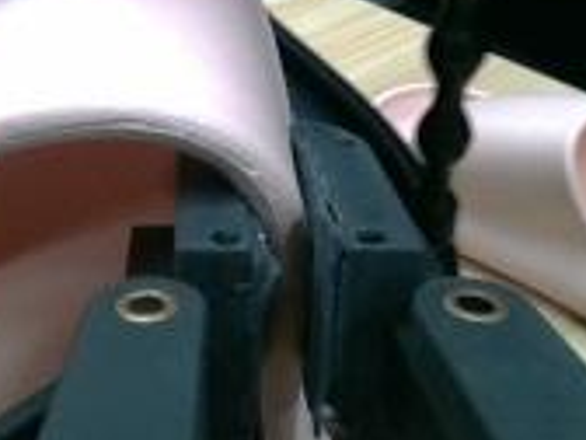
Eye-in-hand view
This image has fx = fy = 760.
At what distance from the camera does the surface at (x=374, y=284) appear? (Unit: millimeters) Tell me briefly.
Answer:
The camera sees the surface at (x=374, y=284) at a depth of 78 millimeters.
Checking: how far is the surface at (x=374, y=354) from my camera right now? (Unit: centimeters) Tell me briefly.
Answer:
The depth of the surface at (x=374, y=354) is 8.0 centimeters.
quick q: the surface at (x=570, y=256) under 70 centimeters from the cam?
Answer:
Yes
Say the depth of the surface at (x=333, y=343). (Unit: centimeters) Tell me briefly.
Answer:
The distance from the camera to the surface at (x=333, y=343) is 8.1 centimeters.
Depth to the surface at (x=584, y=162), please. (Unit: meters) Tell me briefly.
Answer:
From the viewpoint of this photo, the surface at (x=584, y=162) is 0.376 meters away.
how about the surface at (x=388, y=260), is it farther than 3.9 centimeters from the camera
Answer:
Yes
